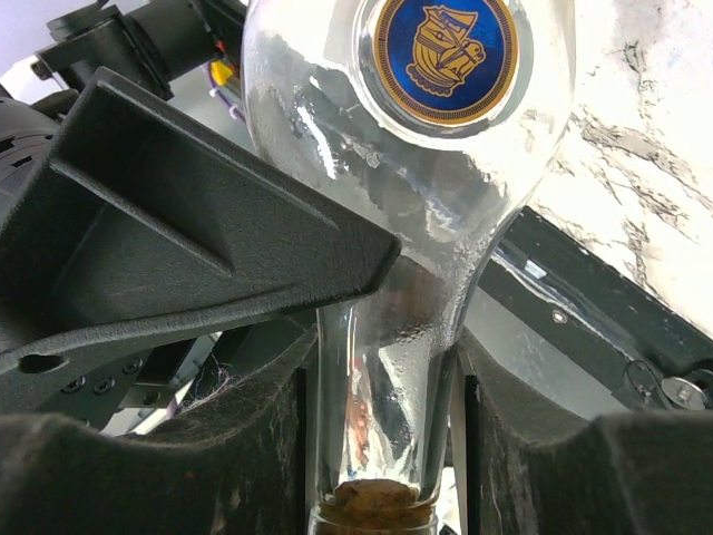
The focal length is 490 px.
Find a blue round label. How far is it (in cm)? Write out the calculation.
Position in the image: (443, 39)
Edges: (377, 62), (516, 62)
Size in the image = 516 - 377 = 139 px
True size ≈ 2.8 cm
Depth = focal length * true size / size in the image = 490 * 2.8 / 139 = 9.9 cm
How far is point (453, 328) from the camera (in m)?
0.114
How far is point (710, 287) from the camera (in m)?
0.258
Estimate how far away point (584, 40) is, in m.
0.217
